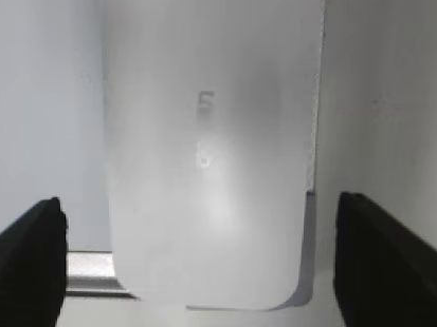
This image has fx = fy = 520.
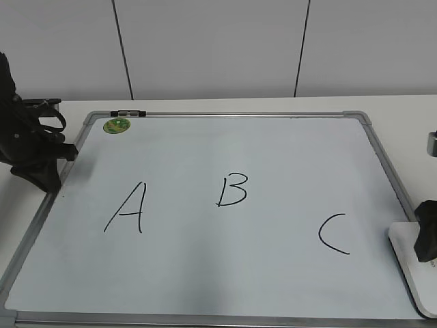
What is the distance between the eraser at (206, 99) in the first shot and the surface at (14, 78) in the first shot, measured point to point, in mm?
about 73 millimeters
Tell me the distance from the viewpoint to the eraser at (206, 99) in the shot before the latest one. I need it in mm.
about 149 millimeters
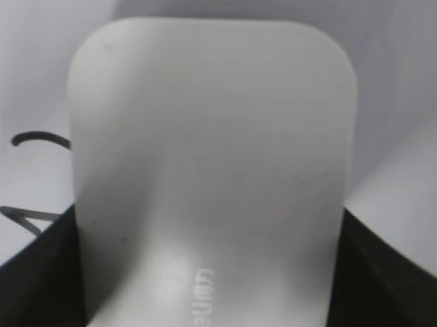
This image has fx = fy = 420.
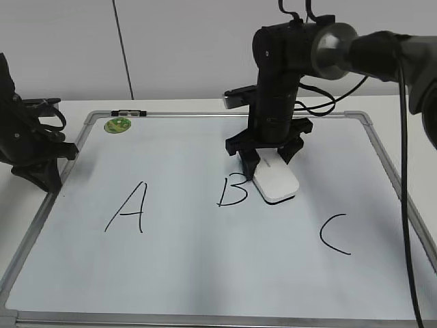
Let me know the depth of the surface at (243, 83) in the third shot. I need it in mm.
about 86 millimeters
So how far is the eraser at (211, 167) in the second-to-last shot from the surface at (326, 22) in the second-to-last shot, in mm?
about 54 millimeters
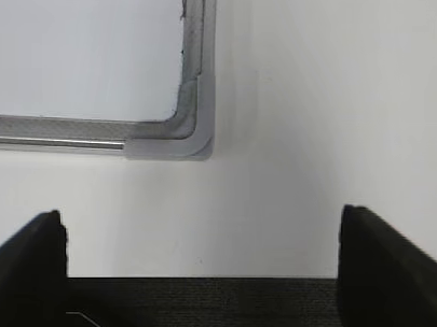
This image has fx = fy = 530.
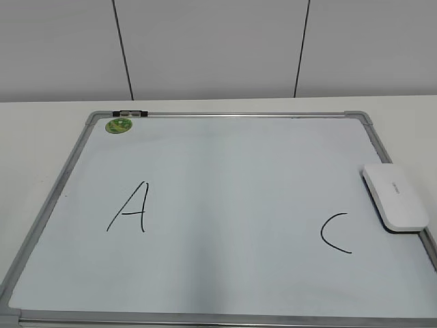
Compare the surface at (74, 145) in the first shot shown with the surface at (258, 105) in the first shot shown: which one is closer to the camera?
the surface at (258, 105) in the first shot shown
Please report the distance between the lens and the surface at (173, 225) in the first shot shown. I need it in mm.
about 163 millimeters
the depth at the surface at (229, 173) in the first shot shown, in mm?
about 156 millimeters
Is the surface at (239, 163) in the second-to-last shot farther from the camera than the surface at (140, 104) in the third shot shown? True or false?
true
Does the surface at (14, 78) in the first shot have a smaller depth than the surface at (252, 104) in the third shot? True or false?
false
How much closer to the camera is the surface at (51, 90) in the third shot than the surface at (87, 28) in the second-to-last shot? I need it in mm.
173 millimeters
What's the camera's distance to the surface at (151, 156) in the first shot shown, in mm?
about 155 millimeters
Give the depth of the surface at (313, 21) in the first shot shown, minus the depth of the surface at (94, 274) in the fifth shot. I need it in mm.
-139 millimeters
